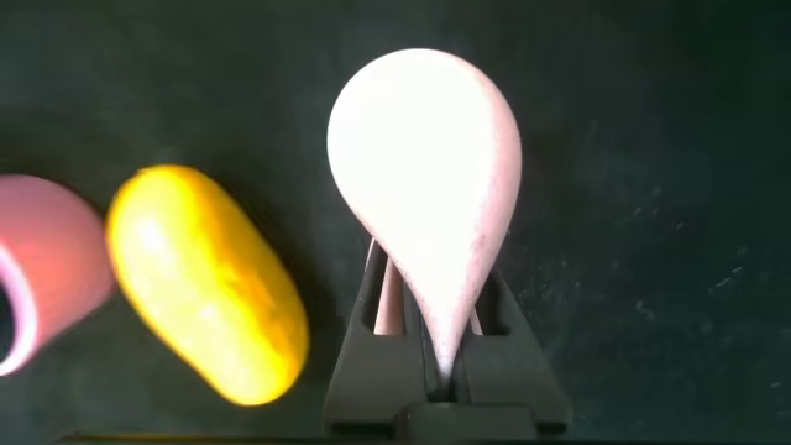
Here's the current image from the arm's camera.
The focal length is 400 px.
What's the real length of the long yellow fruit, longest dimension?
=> Lengthwise, the long yellow fruit comes in at around 11 cm.
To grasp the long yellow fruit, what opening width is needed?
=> Edge to edge, the long yellow fruit spans 6 cm.
